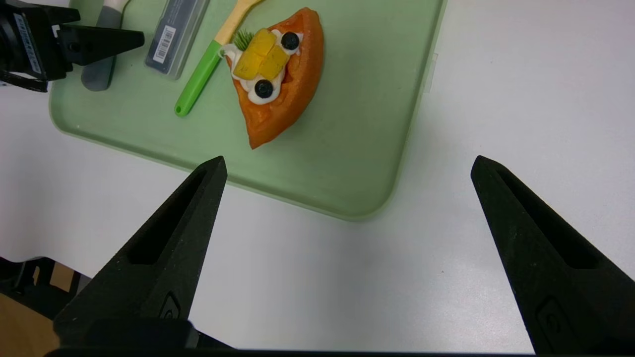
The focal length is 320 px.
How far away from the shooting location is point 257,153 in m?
0.28

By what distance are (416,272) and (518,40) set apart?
183mm

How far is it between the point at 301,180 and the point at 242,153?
62 millimetres

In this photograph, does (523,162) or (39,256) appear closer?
(523,162)

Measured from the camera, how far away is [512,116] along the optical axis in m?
0.23

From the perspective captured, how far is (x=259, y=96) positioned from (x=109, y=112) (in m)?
0.21

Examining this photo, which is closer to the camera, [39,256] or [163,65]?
[163,65]

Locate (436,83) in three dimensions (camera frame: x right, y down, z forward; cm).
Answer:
(8.8, -7.3, 24.3)

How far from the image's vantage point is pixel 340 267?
260 millimetres

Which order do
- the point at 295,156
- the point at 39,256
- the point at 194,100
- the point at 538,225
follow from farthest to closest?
the point at 39,256
the point at 194,100
the point at 295,156
the point at 538,225

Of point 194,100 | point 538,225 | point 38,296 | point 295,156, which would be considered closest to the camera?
point 538,225

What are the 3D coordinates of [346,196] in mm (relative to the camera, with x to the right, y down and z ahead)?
(21, 12, 259)

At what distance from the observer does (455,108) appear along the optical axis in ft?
0.78

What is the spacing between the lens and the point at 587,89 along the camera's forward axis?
214 mm

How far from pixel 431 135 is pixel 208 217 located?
0.19 metres

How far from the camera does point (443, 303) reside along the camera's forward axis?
23.6 cm

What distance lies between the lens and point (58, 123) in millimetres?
348

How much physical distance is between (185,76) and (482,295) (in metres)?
0.32

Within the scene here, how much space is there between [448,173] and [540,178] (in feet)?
0.20

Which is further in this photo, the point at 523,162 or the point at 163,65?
the point at 163,65

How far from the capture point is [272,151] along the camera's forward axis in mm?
279

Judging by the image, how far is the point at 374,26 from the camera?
256mm

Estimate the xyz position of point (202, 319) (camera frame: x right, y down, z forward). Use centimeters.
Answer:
(-10.9, 12.8, 29.7)
